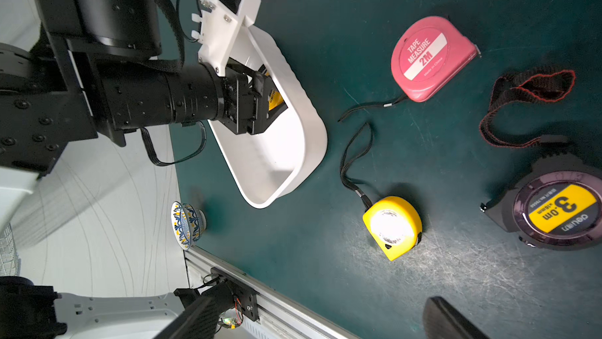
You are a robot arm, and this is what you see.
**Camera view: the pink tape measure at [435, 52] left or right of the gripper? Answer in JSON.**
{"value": "right"}

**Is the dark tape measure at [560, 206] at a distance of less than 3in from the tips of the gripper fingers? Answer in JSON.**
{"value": false}

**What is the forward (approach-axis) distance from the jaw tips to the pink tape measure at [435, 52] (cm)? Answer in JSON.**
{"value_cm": 16.7}

